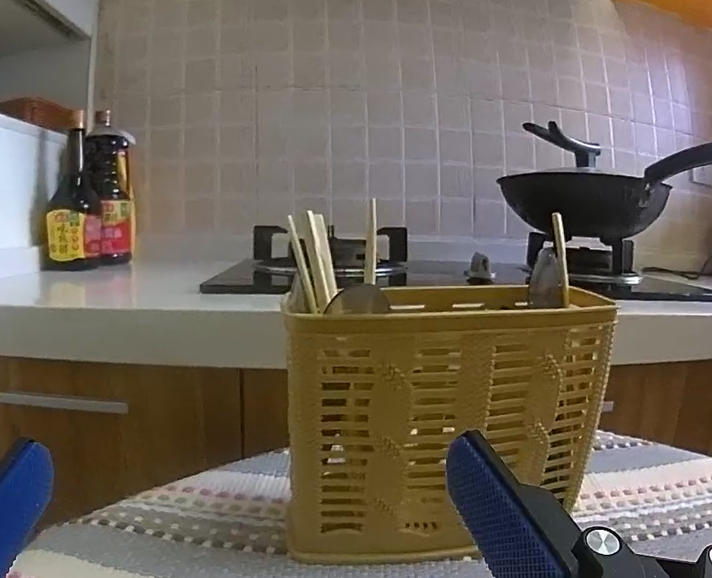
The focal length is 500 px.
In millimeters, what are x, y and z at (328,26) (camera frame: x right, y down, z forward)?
(-35, -552, 937)

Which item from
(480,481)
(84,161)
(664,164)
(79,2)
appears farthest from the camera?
(79,2)

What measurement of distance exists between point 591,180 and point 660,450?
400 millimetres

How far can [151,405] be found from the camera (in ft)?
1.325

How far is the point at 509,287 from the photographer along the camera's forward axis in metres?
0.308

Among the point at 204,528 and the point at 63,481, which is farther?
the point at 63,481

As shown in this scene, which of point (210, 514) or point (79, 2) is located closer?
point (210, 514)

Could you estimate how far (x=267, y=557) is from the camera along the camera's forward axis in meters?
0.251

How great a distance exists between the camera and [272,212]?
972mm

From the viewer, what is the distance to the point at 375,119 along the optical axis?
0.971 meters

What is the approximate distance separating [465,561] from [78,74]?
1.079m

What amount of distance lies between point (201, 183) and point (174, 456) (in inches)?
26.26

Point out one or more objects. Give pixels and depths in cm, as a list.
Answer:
- white counter [91, 302]: 40.9 cm
- tan slotted utensil basket [444, 414]: 24.0 cm

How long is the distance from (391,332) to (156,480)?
0.324 m

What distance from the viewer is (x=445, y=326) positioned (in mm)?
231

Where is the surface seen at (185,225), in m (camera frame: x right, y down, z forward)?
(-0.343, -0.132, 0.956)

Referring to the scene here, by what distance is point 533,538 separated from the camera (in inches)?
3.03

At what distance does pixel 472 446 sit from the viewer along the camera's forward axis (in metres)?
0.107
